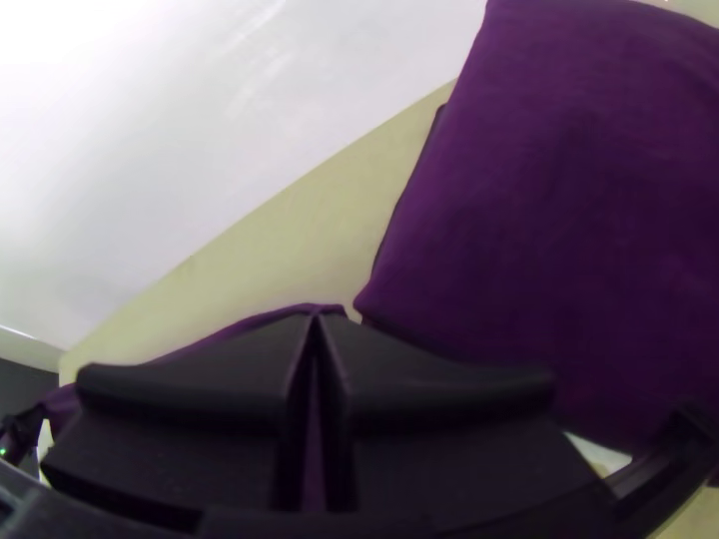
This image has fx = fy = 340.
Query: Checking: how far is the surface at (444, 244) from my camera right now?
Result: 10.3 cm.
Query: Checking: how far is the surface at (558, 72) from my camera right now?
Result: 9.0 cm.
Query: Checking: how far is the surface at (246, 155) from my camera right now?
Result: 41.0 cm.
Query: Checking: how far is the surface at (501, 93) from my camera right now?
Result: 10.3 cm.
